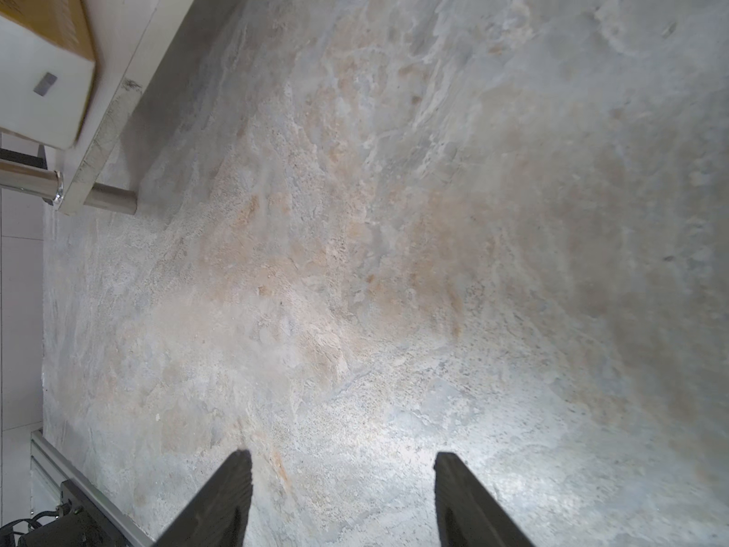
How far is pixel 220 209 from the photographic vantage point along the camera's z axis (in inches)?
10.15

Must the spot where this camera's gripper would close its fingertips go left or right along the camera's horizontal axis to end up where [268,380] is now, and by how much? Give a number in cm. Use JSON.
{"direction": "left", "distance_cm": 6.6}

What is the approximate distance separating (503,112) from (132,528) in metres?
0.52

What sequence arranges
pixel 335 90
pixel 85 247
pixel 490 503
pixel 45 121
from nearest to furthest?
pixel 490 503 → pixel 335 90 → pixel 45 121 → pixel 85 247

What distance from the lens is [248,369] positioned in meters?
0.23

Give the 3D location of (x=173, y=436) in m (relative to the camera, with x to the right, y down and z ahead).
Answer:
(-0.193, 0.154, 0.288)

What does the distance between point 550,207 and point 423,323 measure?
0.08 m

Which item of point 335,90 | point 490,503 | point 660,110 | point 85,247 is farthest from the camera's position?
point 85,247

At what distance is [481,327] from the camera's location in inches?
6.01

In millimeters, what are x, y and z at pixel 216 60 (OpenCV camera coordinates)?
(-130, -172, 265)

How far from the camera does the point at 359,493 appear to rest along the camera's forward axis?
0.596ft

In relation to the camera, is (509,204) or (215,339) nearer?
(509,204)

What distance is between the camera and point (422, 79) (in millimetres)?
172

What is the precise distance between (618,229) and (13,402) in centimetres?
89.1

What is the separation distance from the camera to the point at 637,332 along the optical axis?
12.6 cm

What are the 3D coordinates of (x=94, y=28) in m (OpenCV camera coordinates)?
(-0.220, -0.186, 0.240)

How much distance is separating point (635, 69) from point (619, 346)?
0.10 meters

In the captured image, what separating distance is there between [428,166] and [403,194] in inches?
0.72

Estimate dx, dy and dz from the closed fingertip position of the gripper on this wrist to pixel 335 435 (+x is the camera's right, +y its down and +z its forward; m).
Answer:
(-0.012, 0.042, 0.100)

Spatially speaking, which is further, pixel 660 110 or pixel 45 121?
pixel 45 121

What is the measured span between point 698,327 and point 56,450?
794 mm

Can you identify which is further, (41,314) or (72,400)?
(41,314)

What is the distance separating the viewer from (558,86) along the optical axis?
0.14 m

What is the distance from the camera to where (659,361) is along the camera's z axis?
4.81 inches

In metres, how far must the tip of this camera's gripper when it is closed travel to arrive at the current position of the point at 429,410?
0.08

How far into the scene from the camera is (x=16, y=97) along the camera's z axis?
0.697 ft

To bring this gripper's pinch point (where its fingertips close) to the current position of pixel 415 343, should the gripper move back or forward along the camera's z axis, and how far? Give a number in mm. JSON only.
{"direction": "forward", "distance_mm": 76}
